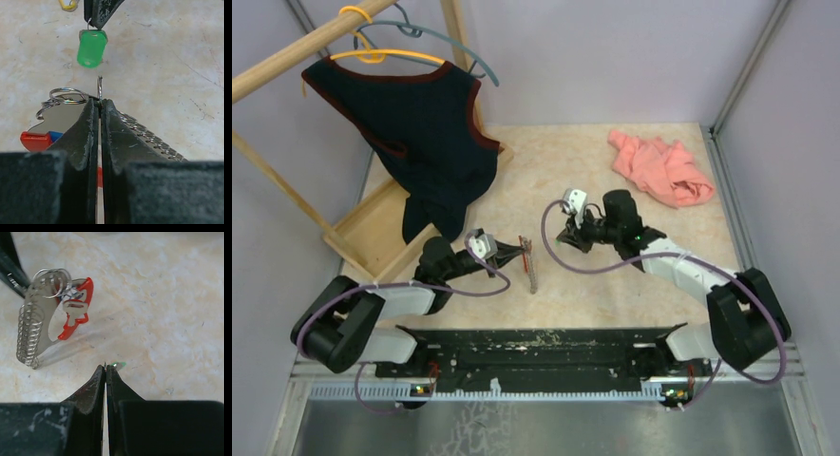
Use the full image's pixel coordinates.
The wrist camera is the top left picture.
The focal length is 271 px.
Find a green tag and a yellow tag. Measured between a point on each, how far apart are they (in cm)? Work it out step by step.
Green tag: at (91, 48), depth: about 22.0 cm
Yellow tag: at (67, 1), depth: about 44.7 cm
Offset in the image plane: about 10.9 cm
Depth offset = 44.7 - 22.0 = 22.7 cm
Straight-line distance = sqrt(offset in the image plane^2 + depth offset^2) = sqrt(10.9^2 + 22.7^2) = 25.2 cm
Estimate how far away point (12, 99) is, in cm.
33.5
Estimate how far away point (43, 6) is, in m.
0.45
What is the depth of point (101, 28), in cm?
21.9
